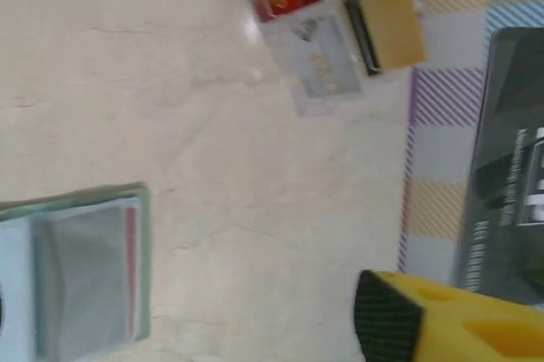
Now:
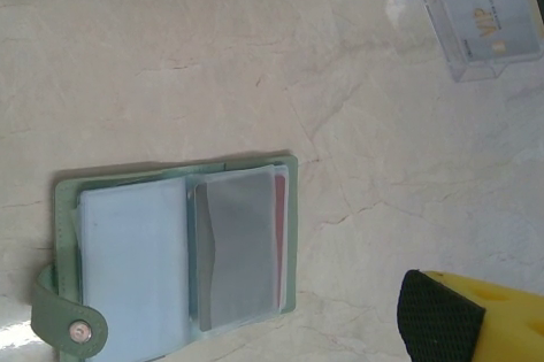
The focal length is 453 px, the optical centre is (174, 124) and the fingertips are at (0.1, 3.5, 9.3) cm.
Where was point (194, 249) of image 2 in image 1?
[42, 289]
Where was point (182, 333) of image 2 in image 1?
out of view
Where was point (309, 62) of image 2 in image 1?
[163, 97]
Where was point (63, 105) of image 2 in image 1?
out of view
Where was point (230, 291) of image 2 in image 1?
[81, 326]
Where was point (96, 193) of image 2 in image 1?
out of view
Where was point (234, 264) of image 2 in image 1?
[85, 299]
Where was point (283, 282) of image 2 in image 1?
[137, 310]
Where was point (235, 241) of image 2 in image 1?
[86, 277]
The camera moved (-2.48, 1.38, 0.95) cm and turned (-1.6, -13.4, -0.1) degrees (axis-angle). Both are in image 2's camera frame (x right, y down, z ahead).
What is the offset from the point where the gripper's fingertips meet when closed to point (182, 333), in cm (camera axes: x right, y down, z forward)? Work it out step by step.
In image 1: out of view, so can't triangulate
Depth by eye ≈ 25.0 cm
Right of the camera = (x − centre x) × depth ÷ focal length = (182 − 174) × 25.0 ÷ 453 = 0.4 cm
Down from the camera = (y − centre y) × depth ÷ focal length = (333 − 124) × 25.0 ÷ 453 = 11.5 cm
Offset = (right, down, depth) − fingertips = (0.4, 11.5, 25.0) − (0.1, 3.5, 9.3) = (0.3, 8.0, 15.7) cm
If I closed now, would that point be between the fingertips? no
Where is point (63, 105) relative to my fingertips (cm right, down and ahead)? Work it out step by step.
In image 1: out of view, so can't triangulate
Depth by eye ≈ 21.7 cm
Right of the camera = (x − centre x) × depth ÷ focal length = (63 − 174) × 21.7 ÷ 453 = -5.3 cm
Down from the camera = (y − centre y) × depth ÷ focal length = (105 − 124) × 21.7 ÷ 453 = -0.9 cm
Offset = (right, down, depth) − fingertips = (-5.3, -0.9, 21.7) − (0.1, 3.5, 9.3) = (-5.4, -4.4, 12.4) cm
If I closed now, would that point be between the fingertips? no
